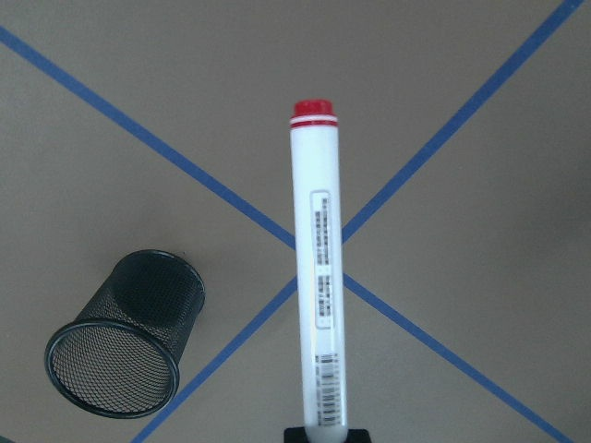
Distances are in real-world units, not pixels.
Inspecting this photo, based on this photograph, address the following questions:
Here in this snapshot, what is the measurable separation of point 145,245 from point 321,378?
0.27m

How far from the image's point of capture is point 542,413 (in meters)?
0.45

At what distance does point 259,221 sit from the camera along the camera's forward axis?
350mm

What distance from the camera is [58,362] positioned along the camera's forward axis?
11.75 inches

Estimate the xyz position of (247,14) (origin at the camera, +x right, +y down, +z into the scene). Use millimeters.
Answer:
(-31, -136, 278)

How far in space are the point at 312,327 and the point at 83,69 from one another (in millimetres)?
263

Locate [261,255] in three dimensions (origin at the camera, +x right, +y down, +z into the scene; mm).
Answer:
(-29, 27, 365)

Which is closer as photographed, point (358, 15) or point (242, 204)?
point (358, 15)

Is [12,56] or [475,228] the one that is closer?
[12,56]

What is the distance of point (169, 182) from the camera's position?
0.33 meters

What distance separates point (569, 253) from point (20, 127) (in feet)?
1.46

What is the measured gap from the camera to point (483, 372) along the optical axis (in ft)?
1.39

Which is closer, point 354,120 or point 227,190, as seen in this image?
point 354,120

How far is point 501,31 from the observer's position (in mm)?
280

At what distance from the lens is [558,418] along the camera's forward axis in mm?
455

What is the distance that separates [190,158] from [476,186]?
0.22 metres

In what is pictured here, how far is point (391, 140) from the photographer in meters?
0.32

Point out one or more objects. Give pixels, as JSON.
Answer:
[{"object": "black mesh cup", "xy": [125, 346]}]
